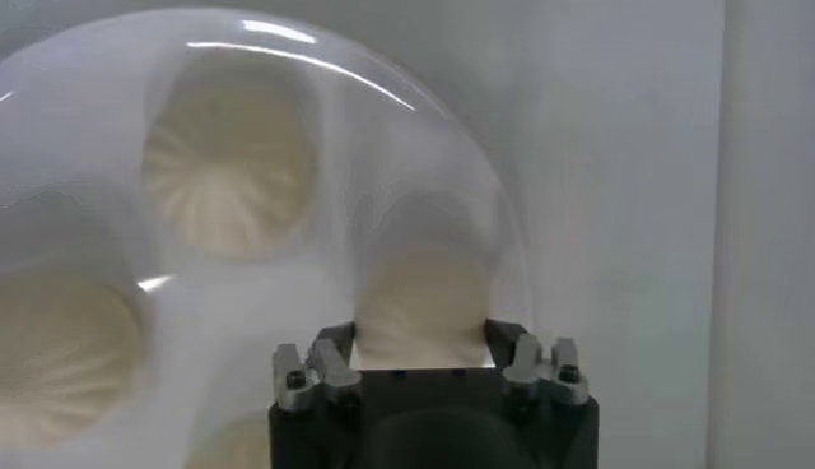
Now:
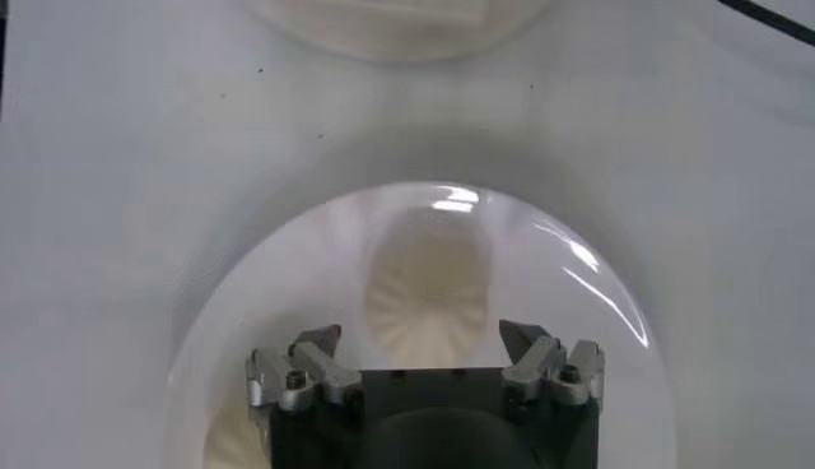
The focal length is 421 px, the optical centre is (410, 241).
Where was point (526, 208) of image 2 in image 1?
[362, 49]
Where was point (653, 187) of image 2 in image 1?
[528, 39]
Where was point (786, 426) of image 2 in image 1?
[655, 302]
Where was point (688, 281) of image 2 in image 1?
[565, 150]
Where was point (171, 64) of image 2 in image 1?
out of view
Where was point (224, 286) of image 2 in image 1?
out of view
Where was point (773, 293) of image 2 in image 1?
[653, 164]
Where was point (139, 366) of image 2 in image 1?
out of view
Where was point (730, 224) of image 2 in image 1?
[612, 85]
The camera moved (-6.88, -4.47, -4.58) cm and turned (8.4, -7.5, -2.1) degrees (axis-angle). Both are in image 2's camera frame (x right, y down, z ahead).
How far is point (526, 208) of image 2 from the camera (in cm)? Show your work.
Same point in image 1: (362, 49)
Lens distortion: small
Without the rotation = (362, 49) rotated by (-8.4, 7.5, 2.1) degrees = (424, 120)
Disparity in x = 424 - 526 = -102 px
Pixels from centre = 424 - 410 = 14 px
Depth = (focal length * move right - pixels from centre * move ahead) / disparity = (421 * (-6.88) - 14 * (-4.58)) / (-102) = (-2896.48 - (-64.12)) / (-102) = -2832.36 / (-102) = 27.8 cm
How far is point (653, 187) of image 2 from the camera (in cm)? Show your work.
Same point in image 1: (528, 39)
Lens distortion: small
Without the rotation = (528, 39) rotated by (-8.4, 7.5, 2.1) degrees = (588, 108)
Disparity in y = 108 - 187 = -79 px
Pixels from centre = 108 - 241 = -133 px
Depth = (focal length * move down - pixels from centre * move ahead) / disparity = (421 * (-4.47) - (-133) * (-4.58)) / (-79) = (-1881.87 - 609.14) / (-79) = -2491.01 / (-79) = 31.5 cm
